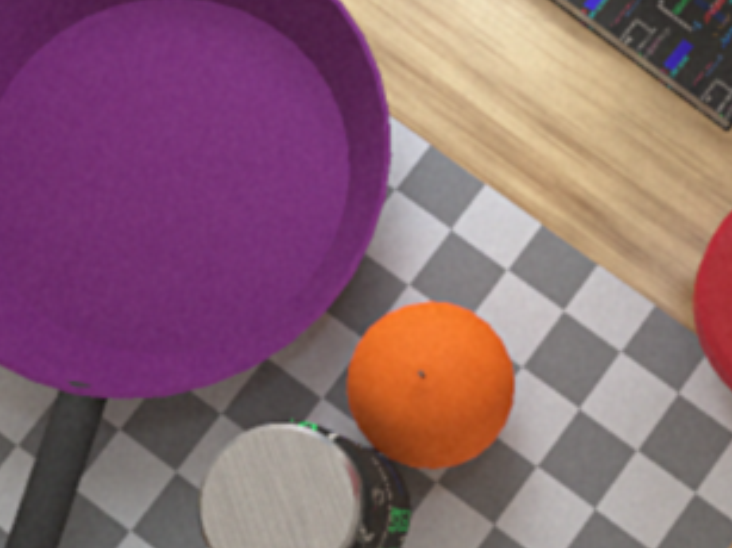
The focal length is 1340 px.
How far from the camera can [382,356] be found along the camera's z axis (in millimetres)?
610

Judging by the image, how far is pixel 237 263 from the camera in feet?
2.281

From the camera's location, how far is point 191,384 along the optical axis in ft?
2.112

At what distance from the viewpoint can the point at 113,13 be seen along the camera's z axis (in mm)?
731

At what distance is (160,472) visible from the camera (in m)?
0.684
